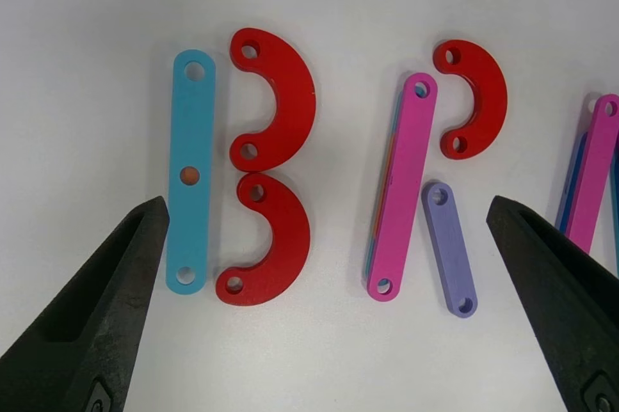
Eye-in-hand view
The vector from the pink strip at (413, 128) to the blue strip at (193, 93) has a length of 120mm.
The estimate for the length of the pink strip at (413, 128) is 131mm.
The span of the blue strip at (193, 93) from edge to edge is 20mm.
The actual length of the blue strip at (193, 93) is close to 120mm.
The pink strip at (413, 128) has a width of 20mm.
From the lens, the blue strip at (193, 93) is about 199mm away.
